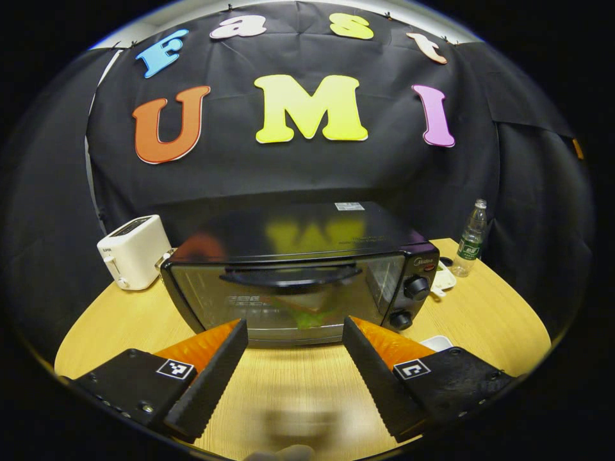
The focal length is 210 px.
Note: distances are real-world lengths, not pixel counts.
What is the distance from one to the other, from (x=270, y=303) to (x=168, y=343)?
0.792 ft

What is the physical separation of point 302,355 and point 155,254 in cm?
44.8

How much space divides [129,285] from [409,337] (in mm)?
608

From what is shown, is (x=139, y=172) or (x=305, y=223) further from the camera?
(x=139, y=172)

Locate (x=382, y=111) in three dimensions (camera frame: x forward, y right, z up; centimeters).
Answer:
(48.4, 22.7, 40.6)

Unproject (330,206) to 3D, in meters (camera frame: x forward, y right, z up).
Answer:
(0.357, 0.040, 0.048)

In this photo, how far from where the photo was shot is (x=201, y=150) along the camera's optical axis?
479 mm

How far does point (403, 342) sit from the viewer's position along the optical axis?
9.4 cm

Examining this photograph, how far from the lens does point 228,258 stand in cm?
19.3

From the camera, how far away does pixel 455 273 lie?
1.304 feet

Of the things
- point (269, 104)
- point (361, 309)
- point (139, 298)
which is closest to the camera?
point (361, 309)

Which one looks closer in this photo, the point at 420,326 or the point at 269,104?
the point at 420,326

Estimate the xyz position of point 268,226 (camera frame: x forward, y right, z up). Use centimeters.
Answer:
(27.7, -5.4, 0.6)

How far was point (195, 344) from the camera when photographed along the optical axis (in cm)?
8.8

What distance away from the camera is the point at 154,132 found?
0.425 meters

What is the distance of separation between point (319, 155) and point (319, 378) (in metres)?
0.559

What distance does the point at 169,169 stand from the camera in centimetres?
48.3

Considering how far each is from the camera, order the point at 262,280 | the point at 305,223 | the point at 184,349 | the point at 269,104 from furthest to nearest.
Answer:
1. the point at 269,104
2. the point at 305,223
3. the point at 262,280
4. the point at 184,349

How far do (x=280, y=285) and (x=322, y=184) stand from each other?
43.1cm

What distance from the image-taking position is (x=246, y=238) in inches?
9.55

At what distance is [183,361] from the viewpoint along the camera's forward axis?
6.8cm

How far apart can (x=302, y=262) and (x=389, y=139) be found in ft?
1.749

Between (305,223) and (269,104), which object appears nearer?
(305,223)
